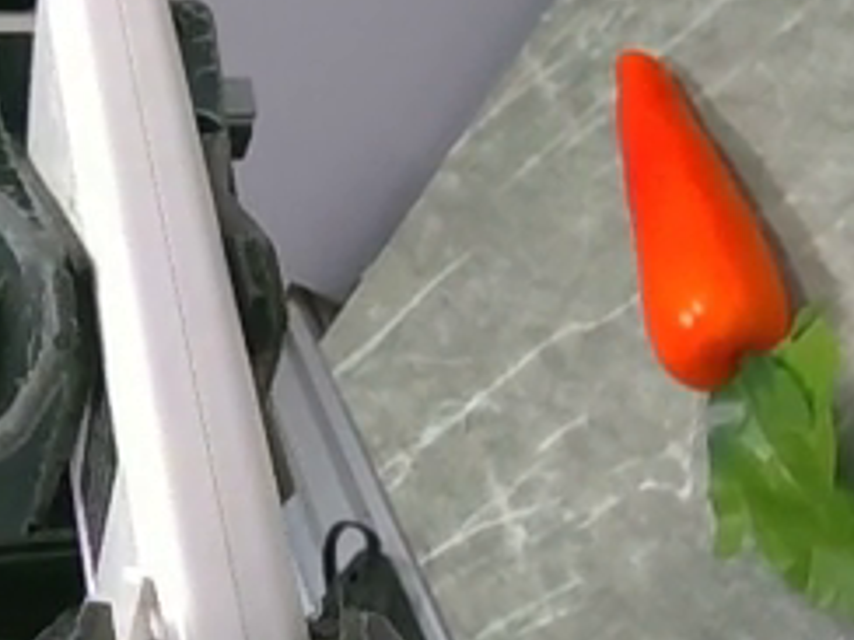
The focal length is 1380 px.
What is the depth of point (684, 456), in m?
0.483
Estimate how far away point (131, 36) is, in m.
0.181
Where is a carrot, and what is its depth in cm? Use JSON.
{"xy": [715, 299], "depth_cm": 44.0}
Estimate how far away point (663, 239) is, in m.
0.469
